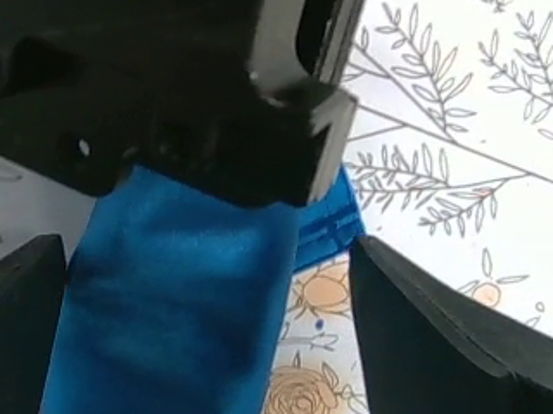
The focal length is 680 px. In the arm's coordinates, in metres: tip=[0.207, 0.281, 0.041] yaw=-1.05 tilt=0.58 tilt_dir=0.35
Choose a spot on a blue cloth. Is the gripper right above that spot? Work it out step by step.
Blue cloth: at (180, 273)
Going straight down, the gripper lands at: (203, 248)
Error right in the picture ≈ -0.006 m
Error up in the picture ≈ -0.001 m
Picture right, in the arm's axes = (cos(yaw), sin(yaw)) = (cos(-1.05), sin(-1.05)) = (0.498, -0.867)
Picture up, in the arm's axes = (-sin(yaw), cos(yaw)) = (0.867, 0.498)
Move = error right * picture right + error up * picture up = -0.006 * (0.498, -0.867) + (-0.001) * (0.867, 0.498) = (-0.004, 0.005) m
Target = tip + move = (0.207, 0.281) + (-0.004, 0.005) = (0.203, 0.286) m
Distance to move = sqrt((-0.004)^2 + 0.005^2) = 0.006 m
Lined up (within 0.02 m)? 0.006 < 0.02, so yes
